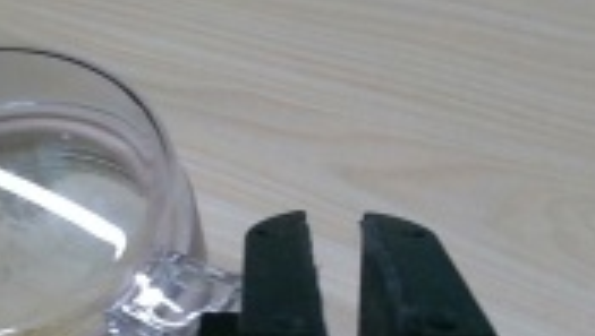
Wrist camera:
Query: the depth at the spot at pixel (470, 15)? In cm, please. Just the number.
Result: 35.0
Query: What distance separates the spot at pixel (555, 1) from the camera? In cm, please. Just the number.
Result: 35.5
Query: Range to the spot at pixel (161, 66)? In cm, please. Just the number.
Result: 33.3
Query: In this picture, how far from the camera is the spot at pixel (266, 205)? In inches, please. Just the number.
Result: 10.6
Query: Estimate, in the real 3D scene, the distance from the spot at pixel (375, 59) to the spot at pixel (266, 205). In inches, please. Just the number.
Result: 3.8
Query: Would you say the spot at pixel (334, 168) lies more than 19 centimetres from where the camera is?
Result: yes
